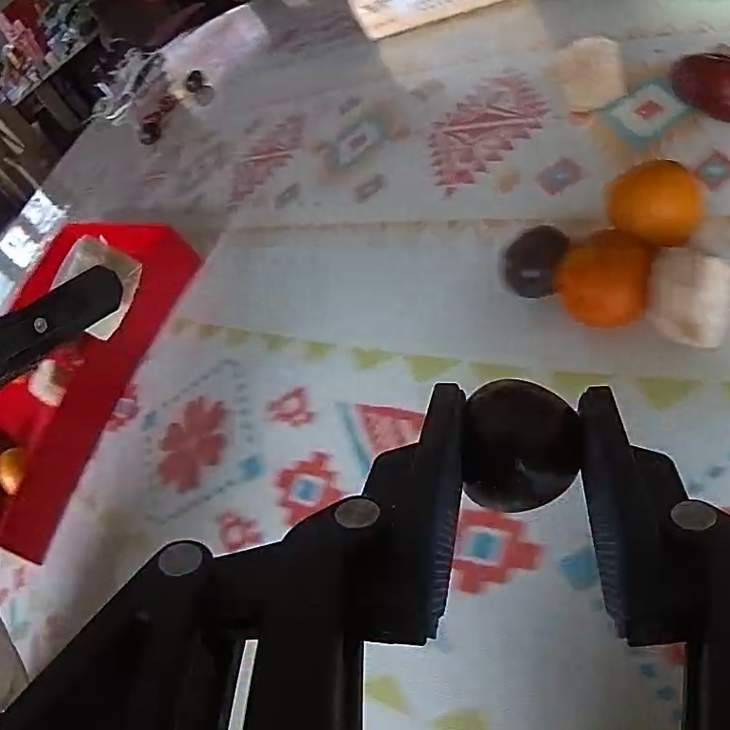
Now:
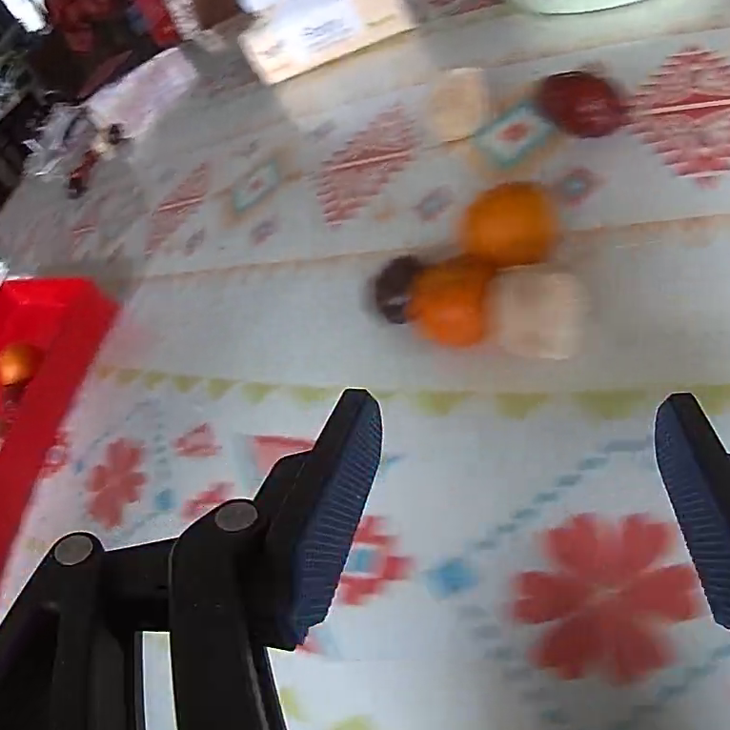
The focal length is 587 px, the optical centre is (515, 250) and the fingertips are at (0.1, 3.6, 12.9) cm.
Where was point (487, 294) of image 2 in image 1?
[643, 274]
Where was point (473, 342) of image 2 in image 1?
[617, 323]
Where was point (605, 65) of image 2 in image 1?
out of view
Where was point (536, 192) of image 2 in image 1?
[686, 172]
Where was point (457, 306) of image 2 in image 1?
[603, 284]
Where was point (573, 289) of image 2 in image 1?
[725, 276]
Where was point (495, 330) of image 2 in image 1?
[644, 312]
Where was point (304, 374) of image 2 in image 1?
[419, 343]
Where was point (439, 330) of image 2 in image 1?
[579, 308]
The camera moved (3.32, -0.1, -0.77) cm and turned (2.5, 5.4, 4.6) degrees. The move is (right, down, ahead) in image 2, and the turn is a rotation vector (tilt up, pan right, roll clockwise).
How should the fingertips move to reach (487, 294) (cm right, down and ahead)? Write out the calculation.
In image 1: (643, 274)
Lens distortion: small
Corrected for the turn = (643, 274) rotated by (-2.5, -5.4, -4.6) degrees = (589, 291)
Parallax in x = 589 - 487 = 102 px
Pixels from centre = 589 - 515 = 74 px
Depth = (focal length × move right - pixels from centre × move ahead) / parallax = (587 × 3.32 - 74 × (-0.77)) / 102 = (1948.84 - (-56.98)) / 102 = 2005.82 / 102 = 19.7 cm
Right of the camera = (x - centre x) × depth / focal length = (487 - 515) × 19.7 / 587 = -0.9 cm
Down from the camera = (y - centre y) × depth / focal length = (294 - 250) × 19.7 / 587 = 1.5 cm
From the fingertips = (right, down, depth) - fingertips = (-0.9, 1.5, 19.7) - (0.1, 3.6, 12.9) = (-1.0, -2.1, 6.8) cm
If I closed now, would that point be between the fingertips? no
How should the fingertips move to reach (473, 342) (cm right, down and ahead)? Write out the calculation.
In image 1: (617, 323)
Lens distortion: small
Corrected for the turn = (617, 323) rotated by (-2.5, -5.4, -4.6) degrees = (568, 342)
Parallax in x = 568 - 473 = 95 px
Pixels from centre = 568 - 515 = 53 px
Depth = (focal length × move right - pixels from centre × move ahead) / parallax = (587 × 3.32 - 53 × (-0.77)) / 95 = (1948.84 - (-40.81)) / 95 = 1989.65 / 95 = 20.9 cm
Right of the camera = (x - centre x) × depth / focal length = (473 - 515) × 20.9 / 587 = -1.5 cm
Down from the camera = (y - centre y) × depth / focal length = (342 - 250) × 20.9 / 587 = 3.3 cm
From the fingertips = (right, down, depth) - fingertips = (-1.5, 3.3, 20.9) - (0.1, 3.6, 12.9) = (-1.6, -0.3, 8.0) cm
If I closed now, would that point be between the fingertips? no
